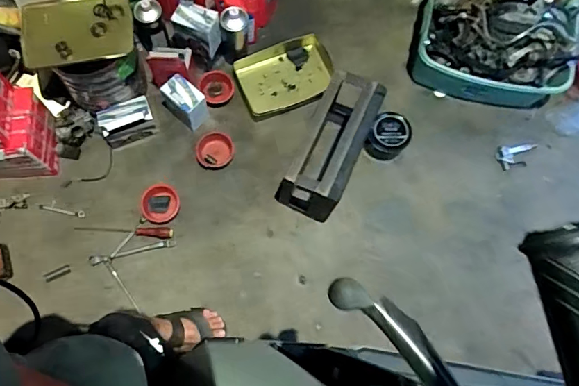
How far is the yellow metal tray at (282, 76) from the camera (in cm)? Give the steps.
Endpoints: (240, 92), (331, 59)
True span ≈ 31.5 cm
Span in the image = √((331 - 240)² + (92 - 59)²) = 97 px
Focal length ≈ 440 px
Depth = focal length · true span / span in the image = 440 · 31.5 / 97 = 142.9 cm
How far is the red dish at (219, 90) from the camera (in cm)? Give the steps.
Endpoints: (216, 69), (216, 106)
True span ≈ 12.7 cm
Span in the image = 106 - 69 = 37 px
Depth = focal length · true span / span in the image = 440 · 12.7 / 37 = 151.0 cm
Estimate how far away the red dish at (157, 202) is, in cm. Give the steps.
Endpoints: (160, 183), (160, 225)
True span ≈ 12.6 cm
Span in the image = 225 - 183 = 42 px
Depth = focal length · true span / span in the image = 440 · 12.6 / 42 = 132.0 cm
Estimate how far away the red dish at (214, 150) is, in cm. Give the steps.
Endpoints: (195, 150), (234, 150)
True span ≈ 12.4 cm
Span in the image = 234 - 195 = 39 px
Depth = focal length · true span / span in the image = 440 · 12.4 / 39 = 139.9 cm
